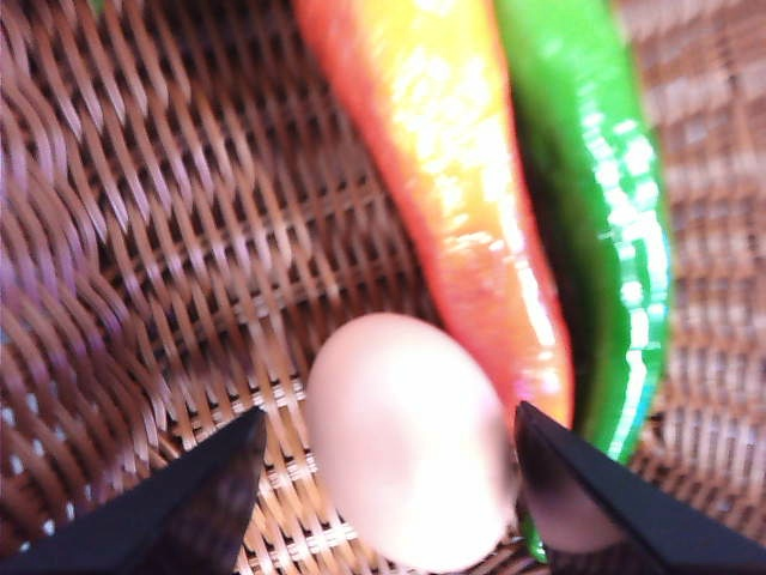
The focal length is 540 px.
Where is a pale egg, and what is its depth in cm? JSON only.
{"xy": [406, 445], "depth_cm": 11.0}
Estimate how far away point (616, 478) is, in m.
0.09
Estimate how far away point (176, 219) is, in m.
0.13
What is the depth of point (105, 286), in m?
0.13
